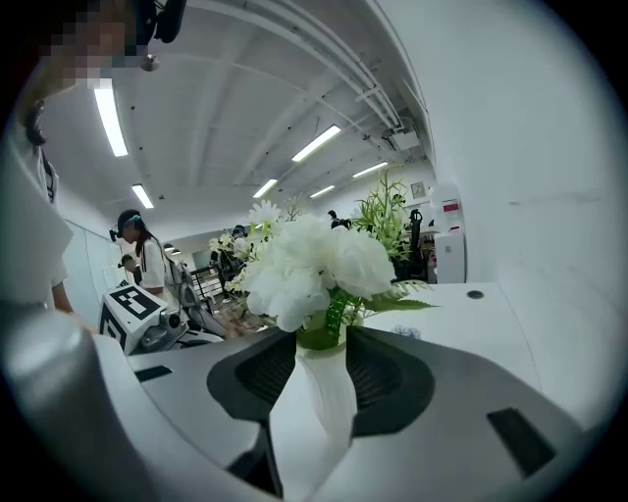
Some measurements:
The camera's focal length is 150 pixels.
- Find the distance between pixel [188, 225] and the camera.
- Depth: 4061 millimetres.
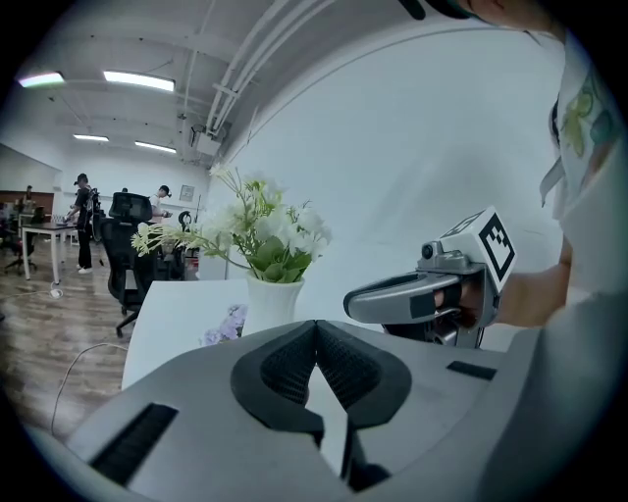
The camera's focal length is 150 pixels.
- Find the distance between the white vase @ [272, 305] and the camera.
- Depth: 182 millimetres.
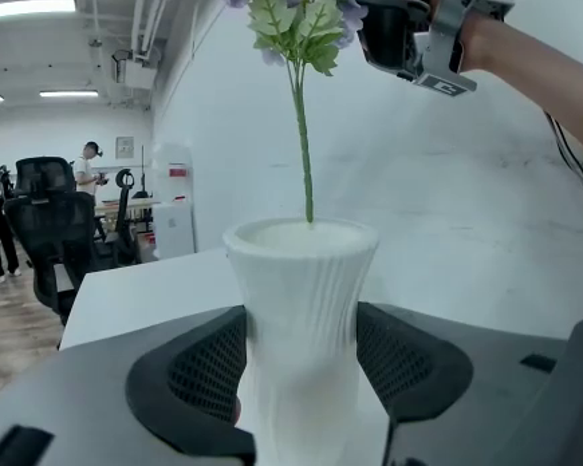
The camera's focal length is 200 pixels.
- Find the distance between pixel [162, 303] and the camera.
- Depth: 431 millimetres.
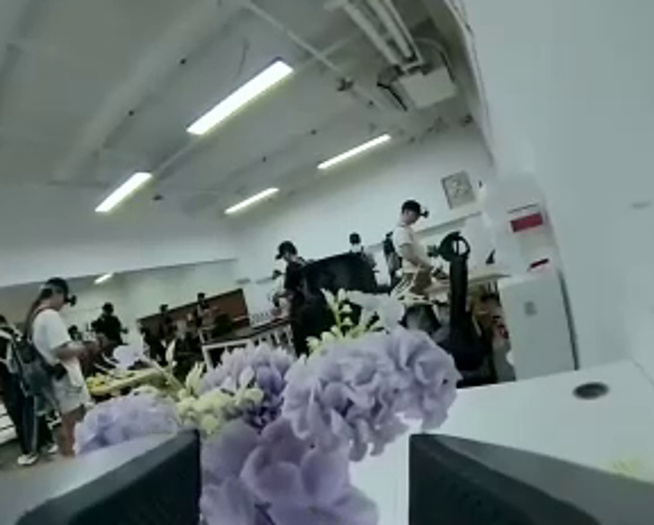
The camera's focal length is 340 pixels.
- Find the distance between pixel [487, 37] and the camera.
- Depth: 1298 millimetres.
